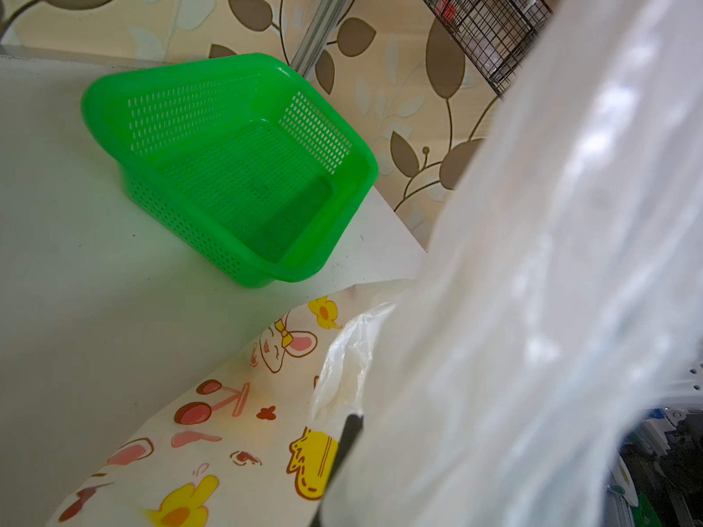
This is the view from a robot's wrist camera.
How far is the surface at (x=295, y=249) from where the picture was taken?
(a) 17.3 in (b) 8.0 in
a
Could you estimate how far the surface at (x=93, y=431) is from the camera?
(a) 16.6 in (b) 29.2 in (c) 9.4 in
c
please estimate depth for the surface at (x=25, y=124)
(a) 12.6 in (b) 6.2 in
a
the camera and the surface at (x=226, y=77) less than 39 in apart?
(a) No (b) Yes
b
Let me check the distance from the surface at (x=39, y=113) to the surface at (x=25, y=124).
0.8 in
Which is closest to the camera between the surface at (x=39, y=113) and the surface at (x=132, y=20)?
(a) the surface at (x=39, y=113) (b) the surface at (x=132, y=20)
a
